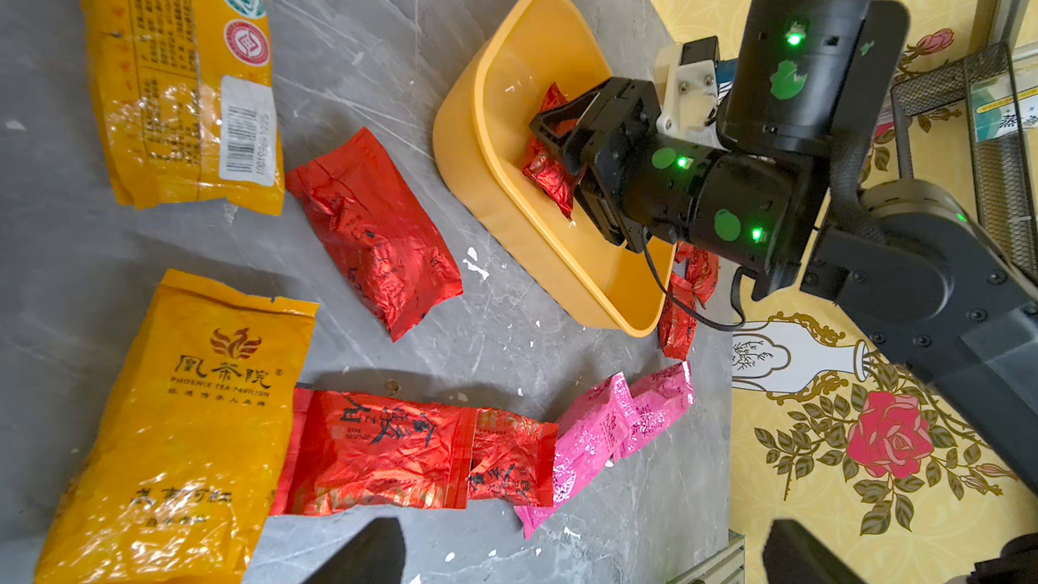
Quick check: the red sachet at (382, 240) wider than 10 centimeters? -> no
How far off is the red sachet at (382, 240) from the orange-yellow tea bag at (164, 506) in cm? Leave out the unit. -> 12.7
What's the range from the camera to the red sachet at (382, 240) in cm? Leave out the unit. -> 21.0
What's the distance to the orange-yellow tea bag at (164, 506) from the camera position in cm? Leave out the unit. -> 13.9
